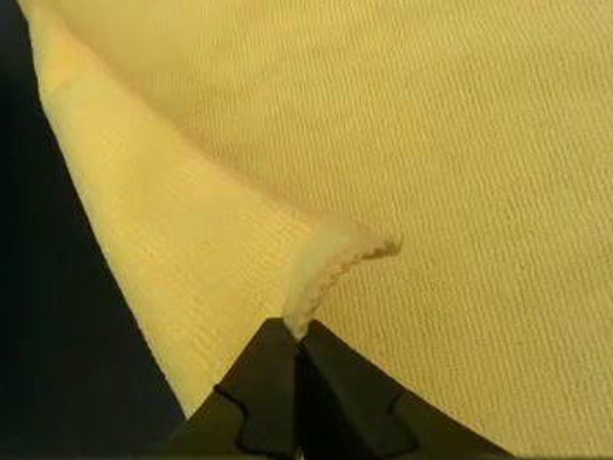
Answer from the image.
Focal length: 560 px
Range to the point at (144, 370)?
21 cm
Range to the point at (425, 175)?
21 cm
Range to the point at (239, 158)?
23 cm
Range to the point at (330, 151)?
22 cm
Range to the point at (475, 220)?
20 cm
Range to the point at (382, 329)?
19 cm
